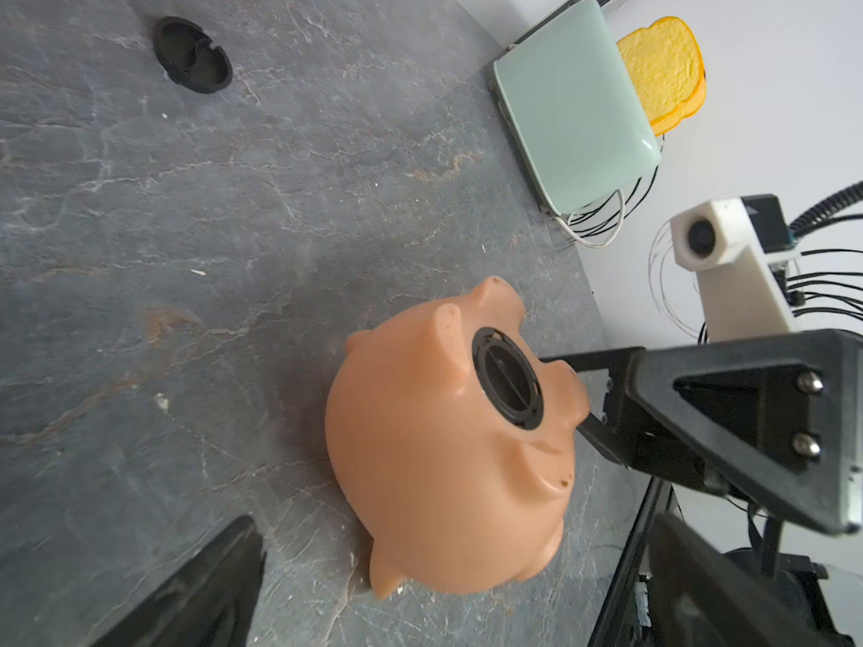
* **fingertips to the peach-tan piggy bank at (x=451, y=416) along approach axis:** 44 mm
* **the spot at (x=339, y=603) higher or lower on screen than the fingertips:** lower
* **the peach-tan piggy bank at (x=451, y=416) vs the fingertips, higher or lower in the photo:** higher
